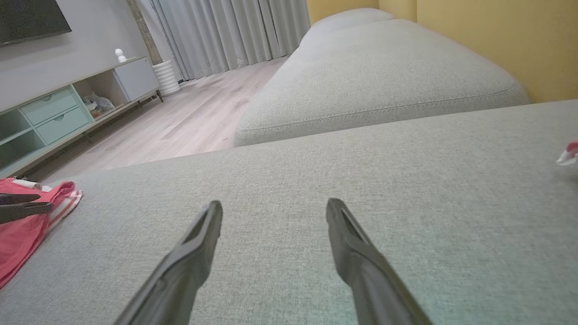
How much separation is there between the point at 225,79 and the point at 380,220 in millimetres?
3243

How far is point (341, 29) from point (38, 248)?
1491 millimetres

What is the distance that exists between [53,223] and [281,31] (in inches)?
138.27

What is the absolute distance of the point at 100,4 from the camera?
2632 mm

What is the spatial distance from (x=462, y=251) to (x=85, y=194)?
0.43 metres

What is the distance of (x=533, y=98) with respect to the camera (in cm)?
50.2

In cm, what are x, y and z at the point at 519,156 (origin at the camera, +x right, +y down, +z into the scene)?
(18.2, -0.5, 21.2)

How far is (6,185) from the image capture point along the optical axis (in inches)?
11.76

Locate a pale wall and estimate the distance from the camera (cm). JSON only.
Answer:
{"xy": [13, 72], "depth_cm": 179.4}

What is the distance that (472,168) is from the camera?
209 millimetres

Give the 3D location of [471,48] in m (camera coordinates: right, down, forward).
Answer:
(0.483, -0.301, 0.735)

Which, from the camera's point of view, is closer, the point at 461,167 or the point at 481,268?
the point at 481,268

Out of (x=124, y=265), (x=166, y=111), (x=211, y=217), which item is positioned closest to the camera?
(x=211, y=217)

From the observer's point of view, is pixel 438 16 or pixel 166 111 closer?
pixel 438 16

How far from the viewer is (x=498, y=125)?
26.5 cm

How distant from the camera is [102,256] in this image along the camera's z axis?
0.21 meters

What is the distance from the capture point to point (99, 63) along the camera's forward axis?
8.287 ft

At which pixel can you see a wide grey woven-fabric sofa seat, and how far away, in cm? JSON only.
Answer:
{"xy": [333, 155], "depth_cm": 27.5}

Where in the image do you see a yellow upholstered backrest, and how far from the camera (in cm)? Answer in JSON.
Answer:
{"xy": [512, 30], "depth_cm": 56.0}

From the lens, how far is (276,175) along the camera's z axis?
26.1cm
